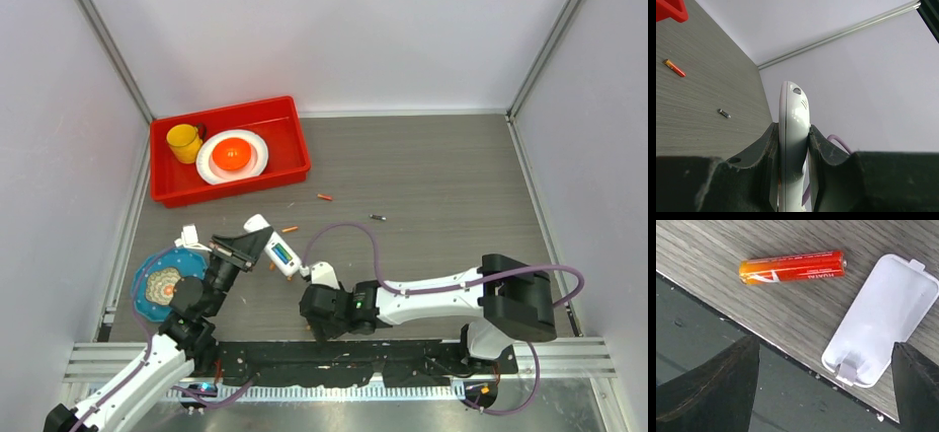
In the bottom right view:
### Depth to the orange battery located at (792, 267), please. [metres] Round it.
0.14 metres

